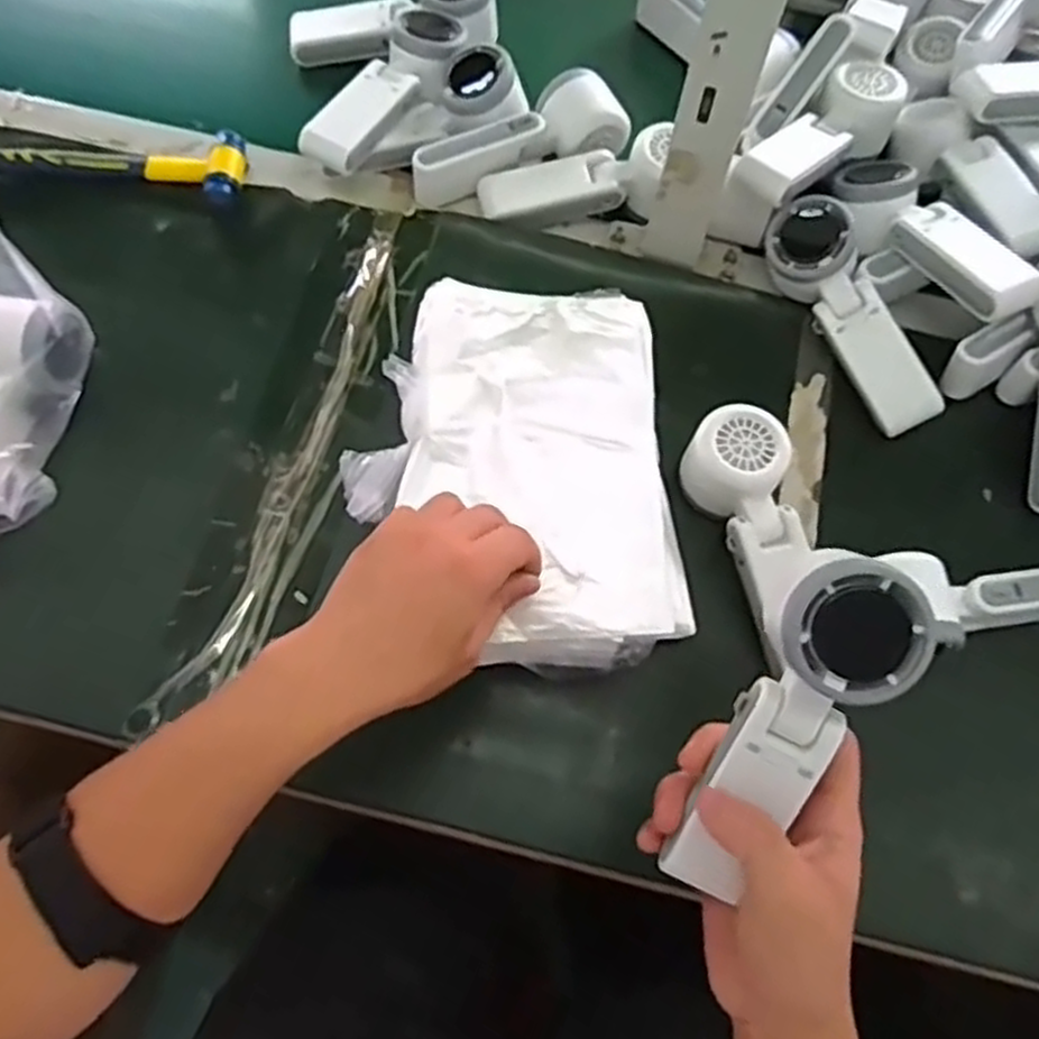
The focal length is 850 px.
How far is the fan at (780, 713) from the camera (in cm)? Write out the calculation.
Endpoints: (893, 567), (720, 901)
Physical span ≈ 15.8 cm
Span in the image = √((893 - 720)² + (901 - 567)²) = 376 px
Depth = focal length · physical span / span in the image = 850 · 15.8 / 376 = 35.7 cm
